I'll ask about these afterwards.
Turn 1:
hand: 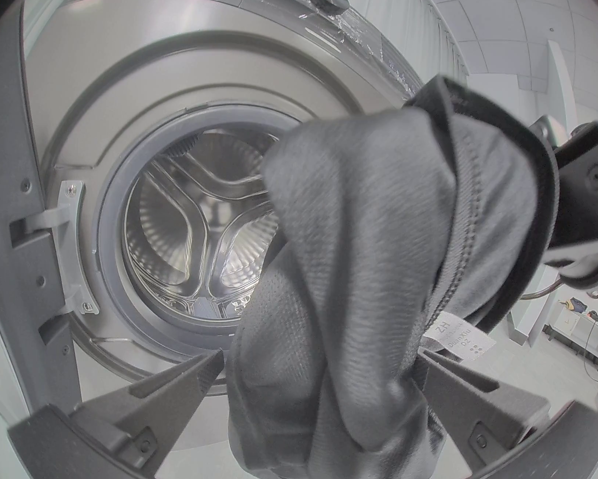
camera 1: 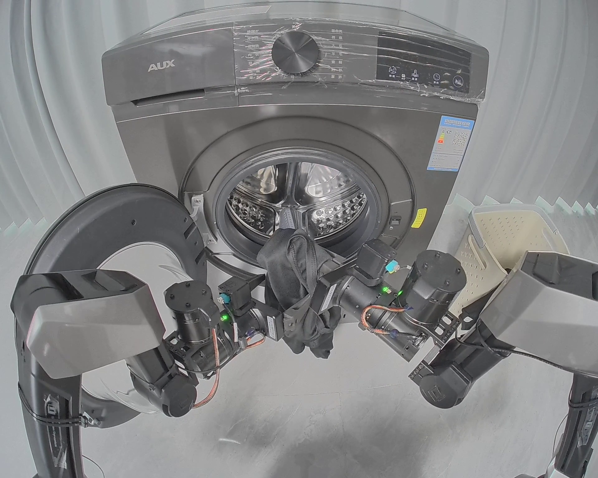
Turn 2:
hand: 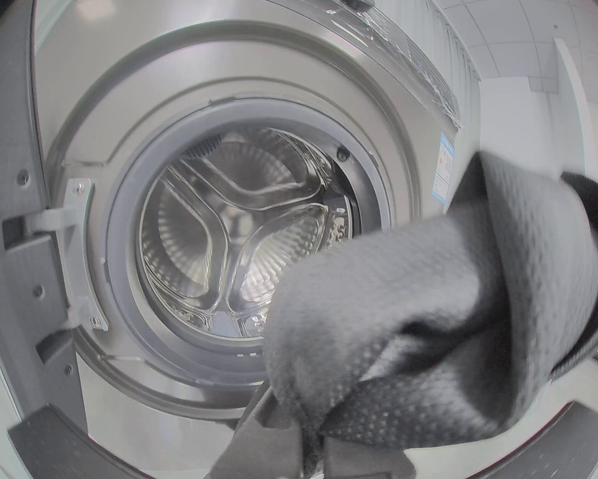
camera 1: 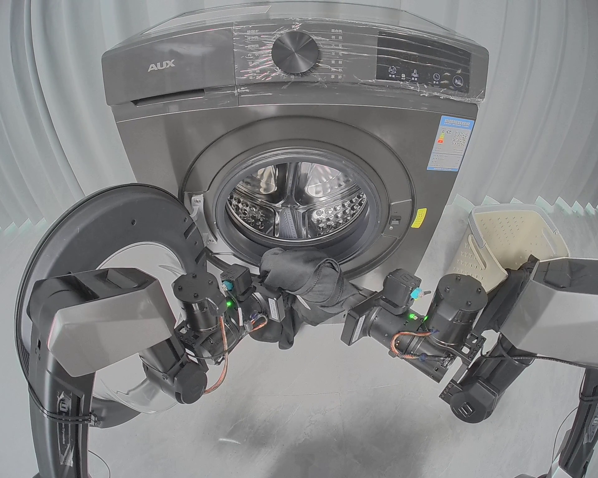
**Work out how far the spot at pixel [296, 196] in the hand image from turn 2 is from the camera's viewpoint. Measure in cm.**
48.7 centimeters

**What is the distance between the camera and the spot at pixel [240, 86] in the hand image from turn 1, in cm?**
15.3 centimeters

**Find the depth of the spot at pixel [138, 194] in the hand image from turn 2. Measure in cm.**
11.6 centimeters

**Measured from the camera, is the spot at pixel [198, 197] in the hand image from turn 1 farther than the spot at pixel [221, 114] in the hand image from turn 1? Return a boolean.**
true

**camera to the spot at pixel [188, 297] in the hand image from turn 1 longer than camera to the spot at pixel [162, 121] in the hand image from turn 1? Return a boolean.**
true

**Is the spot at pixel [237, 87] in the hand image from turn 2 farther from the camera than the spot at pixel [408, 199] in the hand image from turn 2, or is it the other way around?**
the spot at pixel [408, 199] in the hand image from turn 2

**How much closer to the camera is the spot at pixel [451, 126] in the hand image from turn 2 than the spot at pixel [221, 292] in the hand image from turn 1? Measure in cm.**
25.8 centimeters

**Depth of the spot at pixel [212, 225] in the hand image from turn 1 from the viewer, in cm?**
44.0 centimeters

